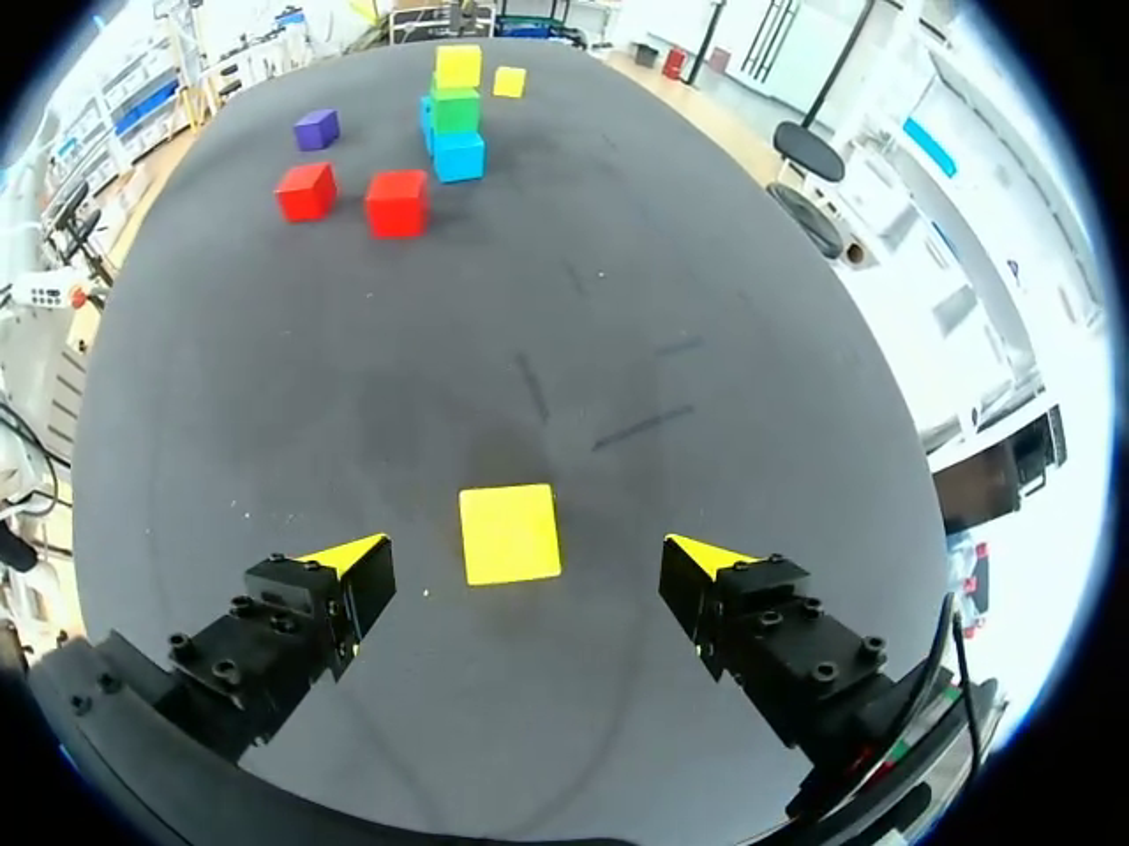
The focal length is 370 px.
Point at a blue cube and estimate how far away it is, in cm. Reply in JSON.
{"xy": [461, 150], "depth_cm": 19.8}
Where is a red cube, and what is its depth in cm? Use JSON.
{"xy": [397, 192], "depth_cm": 16.6}
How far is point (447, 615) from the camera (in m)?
0.12
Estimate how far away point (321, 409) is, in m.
0.15
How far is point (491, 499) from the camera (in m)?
0.12
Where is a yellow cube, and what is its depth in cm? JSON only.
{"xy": [512, 545], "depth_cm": 11.1}
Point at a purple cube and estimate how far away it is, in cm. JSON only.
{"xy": [320, 127], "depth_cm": 20.6}
